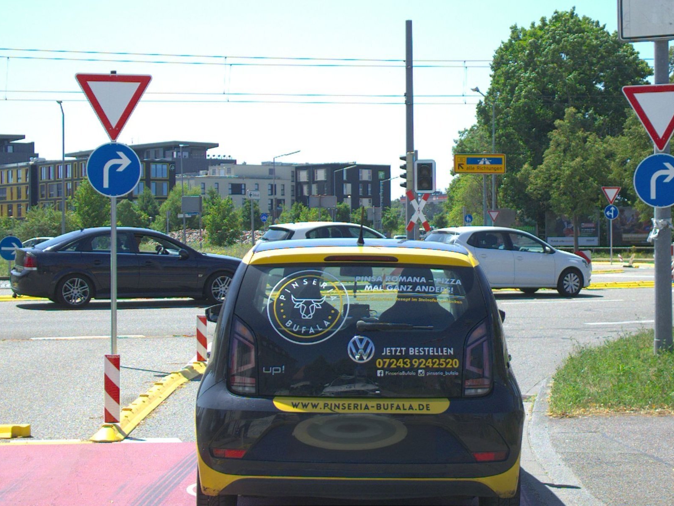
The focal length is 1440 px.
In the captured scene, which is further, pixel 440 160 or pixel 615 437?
pixel 440 160

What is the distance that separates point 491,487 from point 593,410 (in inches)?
235

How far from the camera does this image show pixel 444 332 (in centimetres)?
660

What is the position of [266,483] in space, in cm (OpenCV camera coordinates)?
(-31, 102, 644)

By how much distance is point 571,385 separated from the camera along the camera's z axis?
13021 mm

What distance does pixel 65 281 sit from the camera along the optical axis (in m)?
25.8

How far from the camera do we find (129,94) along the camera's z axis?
16080 mm

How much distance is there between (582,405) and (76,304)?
51.4 ft

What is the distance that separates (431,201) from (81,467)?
1353 inches

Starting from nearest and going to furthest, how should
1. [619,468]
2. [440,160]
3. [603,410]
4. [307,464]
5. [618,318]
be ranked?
[307,464] < [619,468] < [603,410] < [618,318] < [440,160]

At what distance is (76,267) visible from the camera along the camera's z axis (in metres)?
25.8

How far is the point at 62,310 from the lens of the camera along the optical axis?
81.7 ft

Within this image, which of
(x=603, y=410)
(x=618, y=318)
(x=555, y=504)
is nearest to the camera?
(x=555, y=504)

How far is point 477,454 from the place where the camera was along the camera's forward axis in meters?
6.43

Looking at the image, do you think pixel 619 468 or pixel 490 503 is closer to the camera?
pixel 490 503

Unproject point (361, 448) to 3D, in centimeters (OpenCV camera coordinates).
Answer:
(11, 87, 646)

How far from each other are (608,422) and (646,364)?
310cm

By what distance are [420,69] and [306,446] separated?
46390 mm

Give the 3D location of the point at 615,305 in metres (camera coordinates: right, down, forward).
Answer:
(5.24, 0.97, 27.13)

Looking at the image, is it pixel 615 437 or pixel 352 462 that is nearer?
pixel 352 462

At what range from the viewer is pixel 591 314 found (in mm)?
24984

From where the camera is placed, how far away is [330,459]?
644cm

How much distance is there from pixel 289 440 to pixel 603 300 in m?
22.7
